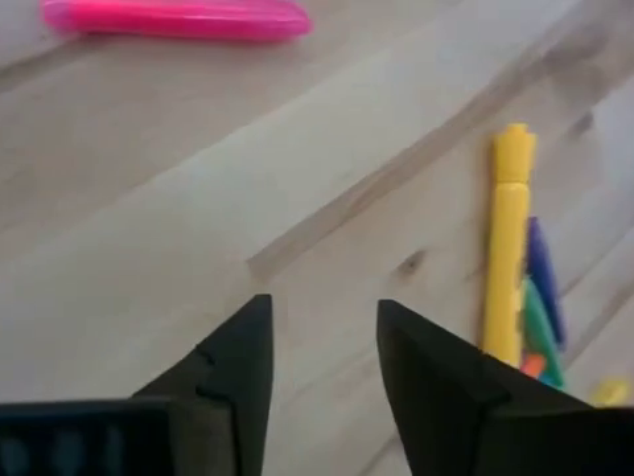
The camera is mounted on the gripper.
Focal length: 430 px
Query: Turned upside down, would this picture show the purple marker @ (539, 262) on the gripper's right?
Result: no
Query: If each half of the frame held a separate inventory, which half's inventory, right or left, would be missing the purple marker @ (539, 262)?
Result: left
